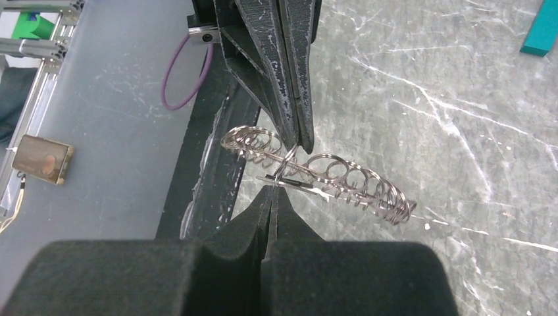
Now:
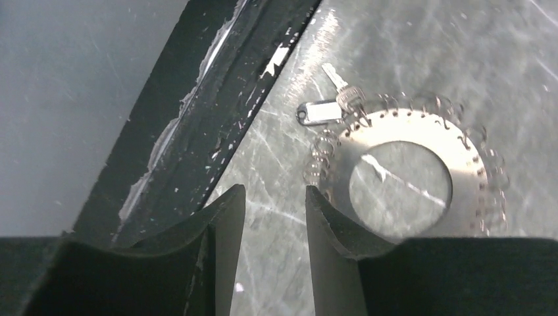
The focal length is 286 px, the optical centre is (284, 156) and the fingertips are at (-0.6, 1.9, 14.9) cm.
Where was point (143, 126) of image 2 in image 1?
[172, 213]
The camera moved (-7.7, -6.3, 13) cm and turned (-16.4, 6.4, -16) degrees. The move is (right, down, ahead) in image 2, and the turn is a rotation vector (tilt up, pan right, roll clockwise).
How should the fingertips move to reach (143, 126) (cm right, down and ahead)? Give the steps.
Match in image 1: (172, 213)
Lens distortion: small
Corrected for the turn = (172, 213) rotated by (16.4, -6.4, 16) degrees = (133, 93)
Parallax in y = 93 - 126 = -33 px
Pixels from centre = 93 - 156 = -63 px
Depth = (focal length * move down - pixels from centre * move ahead) / parallax = (286 * (-6.3) - (-63) * 13) / (-33) = (-1801.8 - (-819)) / (-33) = -982.8 / (-33) = 29.8 cm
Right of the camera = (x - centre x) * depth / focal length = (143 - 284) * 29.8 / 286 = -14.7 cm
Down from the camera = (y - centre y) * depth / focal length = (126 - 156) * 29.8 / 286 = -3.1 cm
From the fingertips = (right, down, depth) - fingertips = (-14.7, -3.1, 29.8) - (-0.6, 1.9, 14.9) = (-14.1, -5.0, 14.9) cm
If I closed now, would that point be between the fingertips? no
